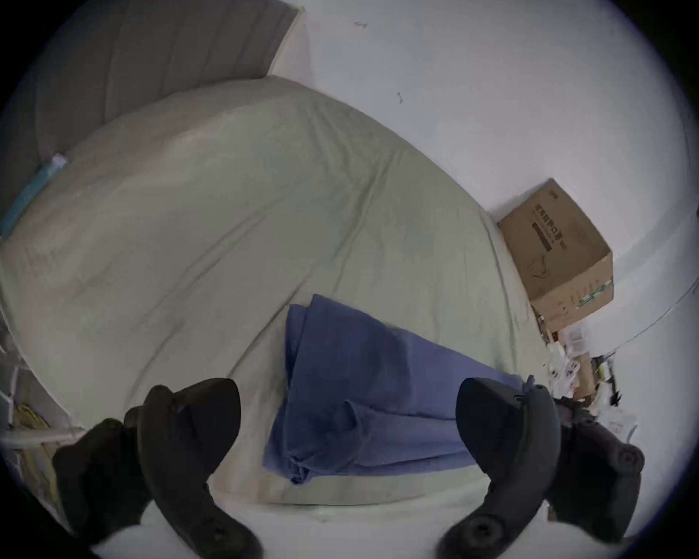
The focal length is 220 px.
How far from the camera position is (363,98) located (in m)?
0.763

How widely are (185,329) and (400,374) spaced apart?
0.200 m

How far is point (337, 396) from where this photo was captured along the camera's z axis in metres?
0.164

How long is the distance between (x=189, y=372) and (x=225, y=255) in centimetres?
11.0

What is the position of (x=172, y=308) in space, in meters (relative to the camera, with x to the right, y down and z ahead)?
(-0.140, 0.023, 0.133)

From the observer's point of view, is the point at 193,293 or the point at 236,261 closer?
the point at 193,293

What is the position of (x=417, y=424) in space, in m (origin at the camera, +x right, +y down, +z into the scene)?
(0.072, 0.152, 0.187)

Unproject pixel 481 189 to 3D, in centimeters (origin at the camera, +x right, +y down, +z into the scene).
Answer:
(75.3, -51.9, 101.7)

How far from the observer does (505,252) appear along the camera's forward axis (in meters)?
0.883

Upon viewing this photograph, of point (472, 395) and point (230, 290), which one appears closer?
point (472, 395)

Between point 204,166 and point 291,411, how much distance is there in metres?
0.301

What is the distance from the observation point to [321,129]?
449 mm

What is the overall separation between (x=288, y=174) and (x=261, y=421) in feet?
1.015

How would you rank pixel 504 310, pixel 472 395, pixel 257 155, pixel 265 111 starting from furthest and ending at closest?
pixel 504 310
pixel 265 111
pixel 257 155
pixel 472 395

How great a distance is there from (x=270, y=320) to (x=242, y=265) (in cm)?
6.0

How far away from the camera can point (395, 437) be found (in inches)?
6.57

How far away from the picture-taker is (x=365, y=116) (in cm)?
77.6

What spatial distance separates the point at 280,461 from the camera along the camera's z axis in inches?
4.62

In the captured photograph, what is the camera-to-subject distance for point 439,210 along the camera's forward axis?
55.3 centimetres

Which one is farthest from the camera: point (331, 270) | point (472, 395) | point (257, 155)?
point (257, 155)

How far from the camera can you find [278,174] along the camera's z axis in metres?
0.278

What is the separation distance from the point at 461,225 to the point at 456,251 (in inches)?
7.40

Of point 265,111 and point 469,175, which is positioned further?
point 469,175
